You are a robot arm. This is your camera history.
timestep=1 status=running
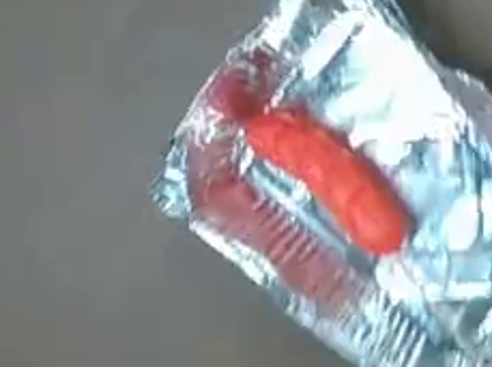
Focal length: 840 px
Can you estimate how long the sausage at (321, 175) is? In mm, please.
Approximately 98 mm.
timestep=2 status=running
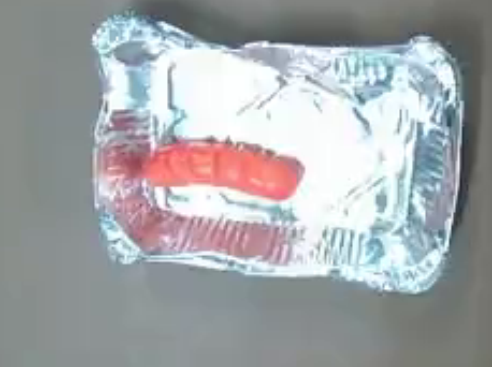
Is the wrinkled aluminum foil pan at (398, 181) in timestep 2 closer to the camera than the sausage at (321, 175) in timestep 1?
Nope.
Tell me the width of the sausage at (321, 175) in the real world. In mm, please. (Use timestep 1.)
Approximately 32 mm.
